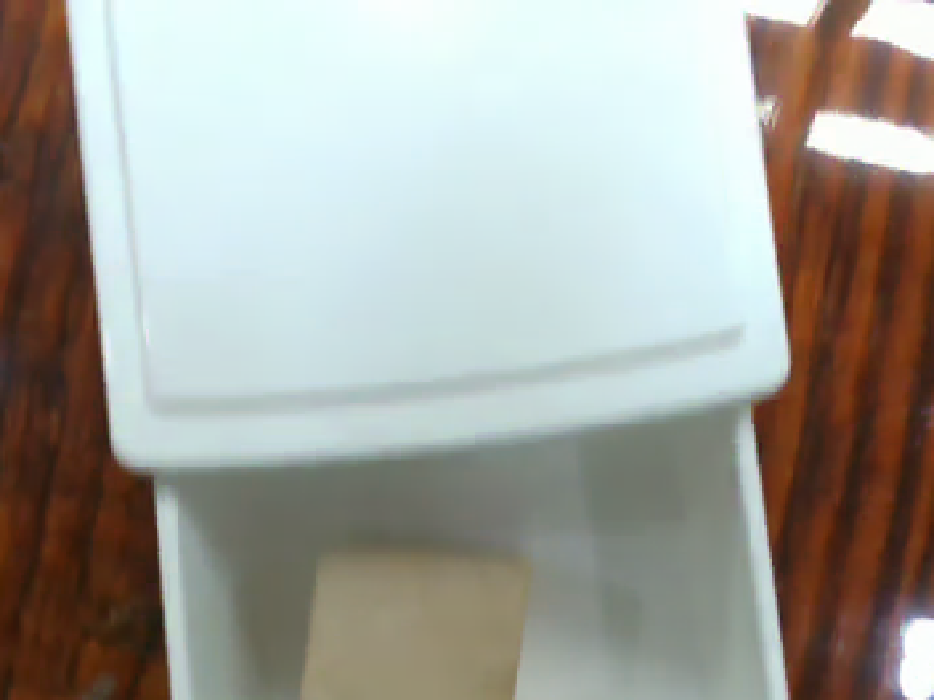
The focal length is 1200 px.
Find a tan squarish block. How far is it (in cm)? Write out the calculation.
Location: (417, 613)
Edge pixels: (310, 650), (515, 674)
Span in pixels = √((515 − 310)² + (674 − 650)²) = 206 px
Actual span ≈ 5.5 cm
Distance = focal length × actual span ÷ span in pixels = 1200 × 5.5 ÷ 206 = 32.0 cm
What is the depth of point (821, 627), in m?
0.477
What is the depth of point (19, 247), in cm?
49.0
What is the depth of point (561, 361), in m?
0.285
